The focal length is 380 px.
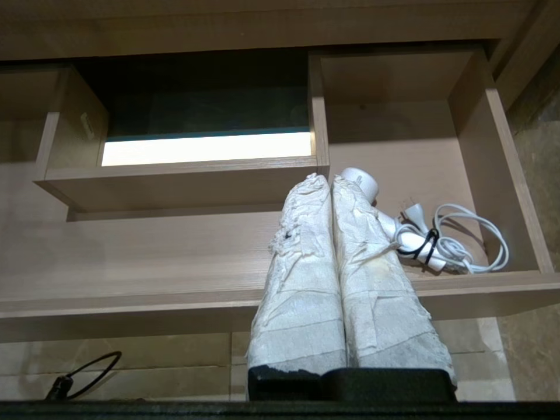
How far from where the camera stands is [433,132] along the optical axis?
64.5cm

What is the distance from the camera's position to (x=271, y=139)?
703 mm

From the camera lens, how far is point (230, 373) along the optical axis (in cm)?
72.6

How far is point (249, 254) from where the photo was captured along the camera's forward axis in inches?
22.86

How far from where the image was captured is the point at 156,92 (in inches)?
30.07

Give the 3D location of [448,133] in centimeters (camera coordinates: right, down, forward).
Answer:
(29.2, -13.3, 64.1)

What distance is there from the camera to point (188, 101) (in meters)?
0.752

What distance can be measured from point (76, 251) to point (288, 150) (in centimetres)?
38.6

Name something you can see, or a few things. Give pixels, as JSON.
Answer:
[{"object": "hair dryer", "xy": [364, 182]}]

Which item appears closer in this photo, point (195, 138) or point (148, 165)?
point (148, 165)

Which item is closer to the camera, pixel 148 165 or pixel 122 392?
pixel 148 165

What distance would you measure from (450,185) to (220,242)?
382mm

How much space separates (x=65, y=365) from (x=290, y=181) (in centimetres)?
58.4

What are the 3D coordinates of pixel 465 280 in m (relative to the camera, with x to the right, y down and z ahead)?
(0.184, 0.070, 0.364)

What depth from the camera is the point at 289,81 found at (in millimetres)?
759

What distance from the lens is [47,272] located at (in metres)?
0.587

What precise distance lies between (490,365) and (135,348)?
2.297 feet
